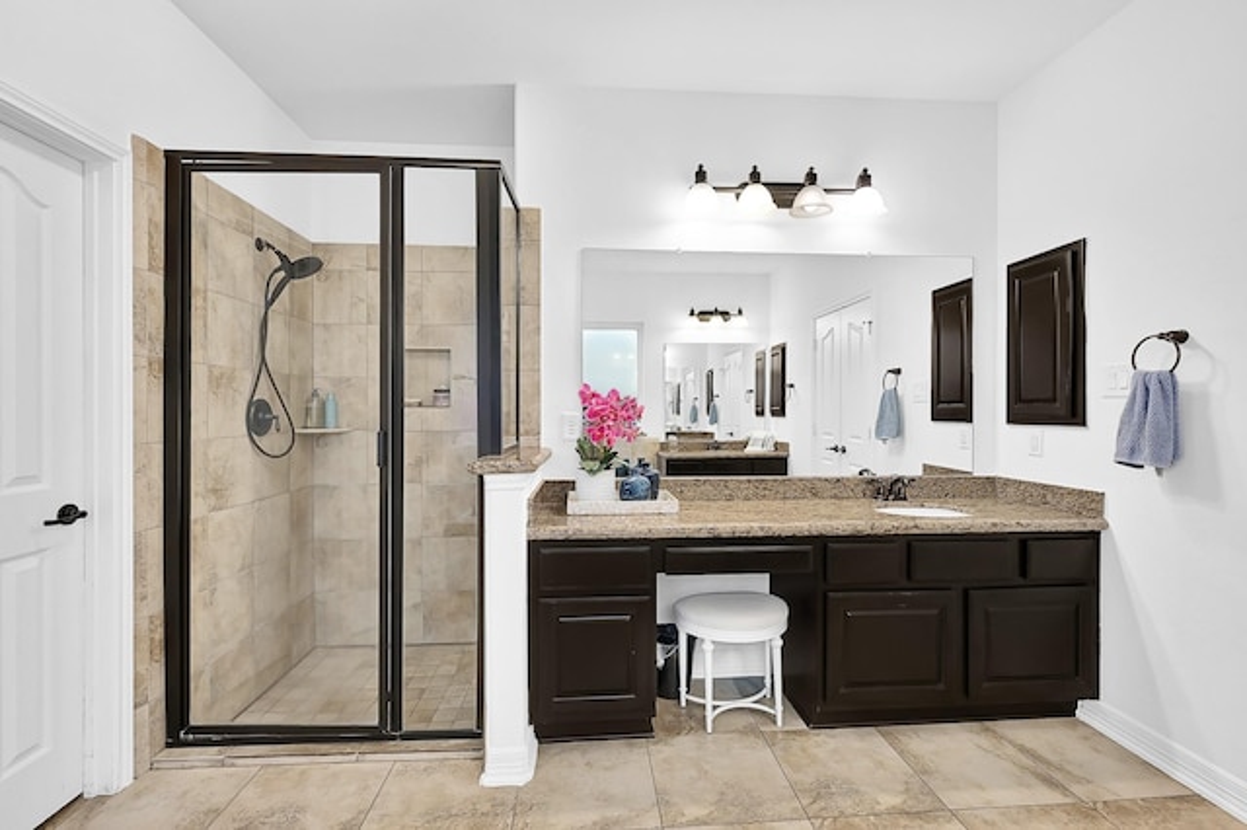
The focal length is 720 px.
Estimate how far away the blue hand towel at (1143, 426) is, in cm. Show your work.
Endpoints: (1153, 369), (1145, 468)
Actual size ≈ 33.0 cm
Size in pixels = √((1153 − 1145)² + (468 − 369)²) = 99 px
Depth = focal length × actual size / size in pixels = 720 × 33.0 / 99 = 240.0 cm
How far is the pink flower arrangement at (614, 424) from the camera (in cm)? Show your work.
Endpoints: (587, 383), (588, 474)
Actual size ≈ 36.2 cm
Size in pixels = √((588 − 587)² + (474 − 383)²) = 91 px
Depth = focal length × actual size / size in pixels = 720 × 36.2 / 91 = 286.4 cm
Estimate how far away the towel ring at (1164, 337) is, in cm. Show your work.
Endpoints: (1131, 368), (1189, 333)
Actual size ≈ 22.8 cm
Size in pixels = √((1189 − 1131)² + (368 − 333)²) = 68 px
Depth = focal length × actual size / size in pixels = 720 × 22.8 / 68 = 241.4 cm
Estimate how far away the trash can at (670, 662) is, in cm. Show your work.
Endpoints: (666, 624), (669, 699)
Actual size ≈ 32.7 cm
Size in pixels = √((669 − 666)² + (699 − 624)²) = 75 px
Depth = focal length × actual size / size in pixels = 720 × 32.7 / 75 = 313.9 cm
